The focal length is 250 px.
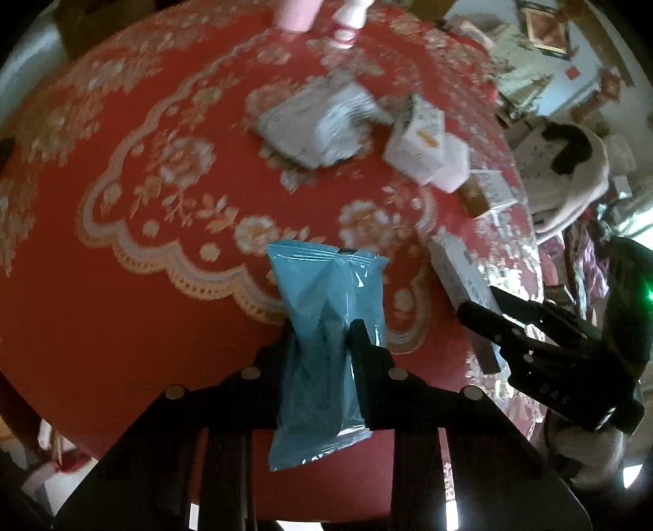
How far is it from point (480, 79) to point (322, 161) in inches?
31.53

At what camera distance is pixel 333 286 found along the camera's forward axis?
4.84 inches

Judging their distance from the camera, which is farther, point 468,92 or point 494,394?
point 468,92

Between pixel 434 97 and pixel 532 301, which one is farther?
pixel 434 97

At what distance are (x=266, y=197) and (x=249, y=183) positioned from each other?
16 millimetres

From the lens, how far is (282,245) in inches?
4.49

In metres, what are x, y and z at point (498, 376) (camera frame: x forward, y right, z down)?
(0.192, 0.177, 0.110)

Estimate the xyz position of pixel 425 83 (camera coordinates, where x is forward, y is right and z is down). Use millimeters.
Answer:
(343, 188, -336)

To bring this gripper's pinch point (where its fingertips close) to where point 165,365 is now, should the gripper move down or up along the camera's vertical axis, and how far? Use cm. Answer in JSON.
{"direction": "down", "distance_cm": 2.0}

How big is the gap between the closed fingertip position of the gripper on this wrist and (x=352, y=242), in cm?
7.2

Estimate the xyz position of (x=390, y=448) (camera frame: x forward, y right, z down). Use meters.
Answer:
(0.140, 0.048, 0.128)

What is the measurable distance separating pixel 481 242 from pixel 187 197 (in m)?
0.278

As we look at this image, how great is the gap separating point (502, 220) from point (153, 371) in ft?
1.288

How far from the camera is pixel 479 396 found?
0.061 m

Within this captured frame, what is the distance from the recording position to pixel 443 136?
0.208 metres

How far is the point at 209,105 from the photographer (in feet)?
0.568

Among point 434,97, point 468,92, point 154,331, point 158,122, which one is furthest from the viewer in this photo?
point 468,92

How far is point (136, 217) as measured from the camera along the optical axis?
0.425ft

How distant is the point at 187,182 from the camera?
0.487 feet

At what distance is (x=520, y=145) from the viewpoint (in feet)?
2.499

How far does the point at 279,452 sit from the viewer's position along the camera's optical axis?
96 mm

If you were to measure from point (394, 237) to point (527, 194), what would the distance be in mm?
889

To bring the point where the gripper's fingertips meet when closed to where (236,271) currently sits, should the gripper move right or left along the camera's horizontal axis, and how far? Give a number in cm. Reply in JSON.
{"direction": "left", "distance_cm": 5.1}

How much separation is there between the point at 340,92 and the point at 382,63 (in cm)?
25.0

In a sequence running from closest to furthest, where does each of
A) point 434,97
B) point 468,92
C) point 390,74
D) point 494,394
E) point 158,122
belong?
point 158,122, point 494,394, point 390,74, point 434,97, point 468,92

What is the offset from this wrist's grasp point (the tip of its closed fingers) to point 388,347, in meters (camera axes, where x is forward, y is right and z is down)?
(0.031, 0.045, 0.020)
